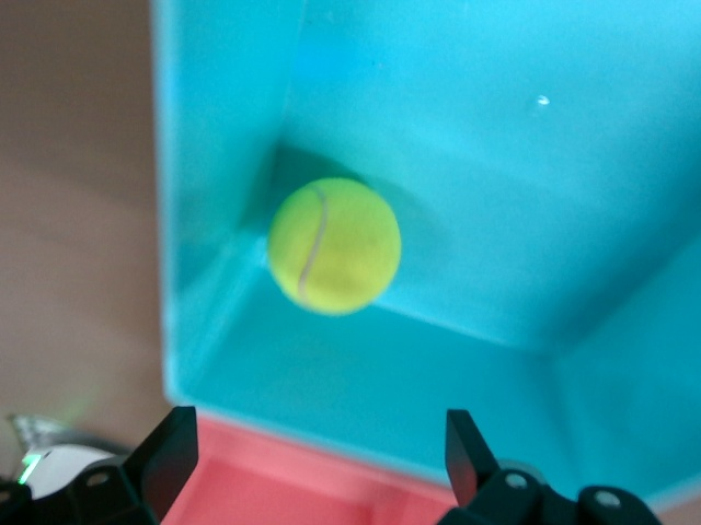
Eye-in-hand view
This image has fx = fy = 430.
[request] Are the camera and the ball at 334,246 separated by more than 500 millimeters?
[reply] no
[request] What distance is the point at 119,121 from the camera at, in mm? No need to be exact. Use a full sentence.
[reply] Relative to the camera, the point at 119,121 sits at a depth of 248 millimeters.
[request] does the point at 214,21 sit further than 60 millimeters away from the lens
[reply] yes
